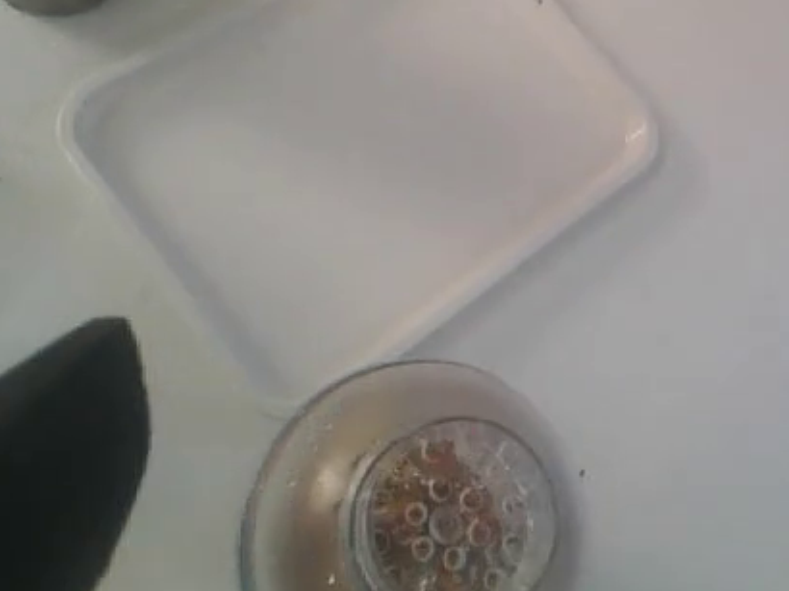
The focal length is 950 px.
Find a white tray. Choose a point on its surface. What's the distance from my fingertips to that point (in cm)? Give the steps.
Where the fingertips would meet: at (512, 434), depth ≈ 12.0 cm
White tray: at (337, 164), depth ≈ 44.4 cm
Forward = object depth - fingertip depth = 44.4 - 12.0 = 32.4 cm
Right of the fingertips ≈ -7.7 cm
Down from the fingertips ≈ -3.5 cm
Straight-line distance = sqrt(forward^2 + right^2 + down^2) = sqrt(32.4^2 + (-7.7)^2 + (-3.5)^2) = 33.5 cm
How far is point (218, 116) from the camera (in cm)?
44.0
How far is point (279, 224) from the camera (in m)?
0.425
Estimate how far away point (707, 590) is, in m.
0.402
